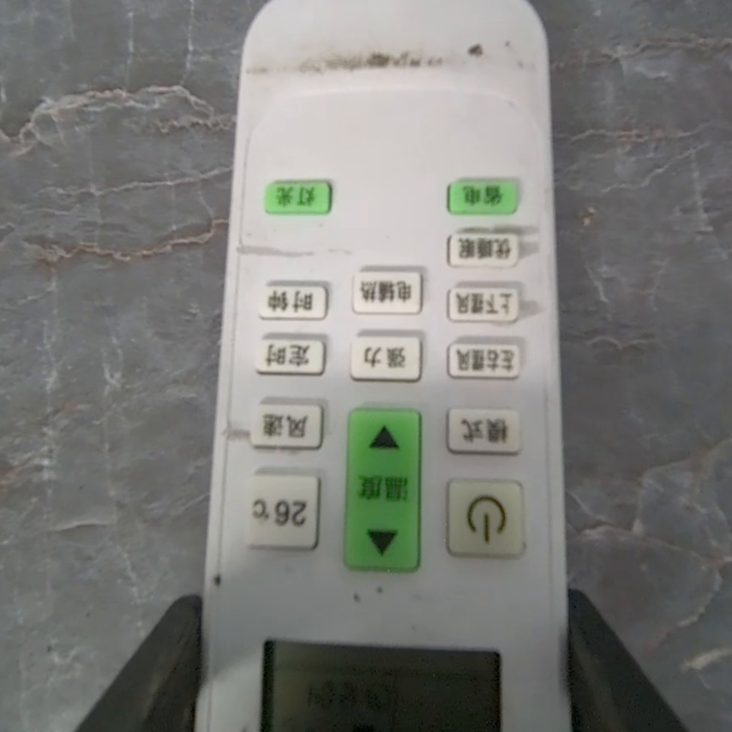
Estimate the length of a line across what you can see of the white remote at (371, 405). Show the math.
Actual span: about 5.3 cm
Edges: (218, 405), (560, 405)
Apparent span = 560 - 218 = 342 px
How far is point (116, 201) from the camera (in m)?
0.12
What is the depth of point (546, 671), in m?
0.08
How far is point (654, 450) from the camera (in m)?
0.10
